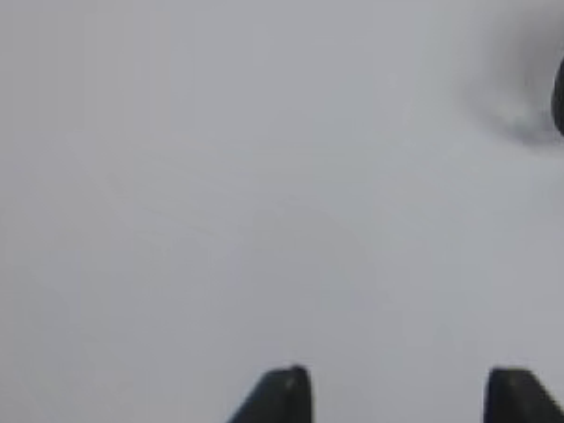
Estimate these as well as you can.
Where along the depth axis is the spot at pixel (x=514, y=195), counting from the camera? Looks like 45.6 cm.
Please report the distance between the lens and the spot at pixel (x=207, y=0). Its depth is about 60.4 cm.
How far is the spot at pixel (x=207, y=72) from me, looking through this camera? It's 55.3 cm away.
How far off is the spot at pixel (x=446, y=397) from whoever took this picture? I'd estimate 38.4 cm.
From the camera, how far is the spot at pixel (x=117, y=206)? About 48.4 cm.
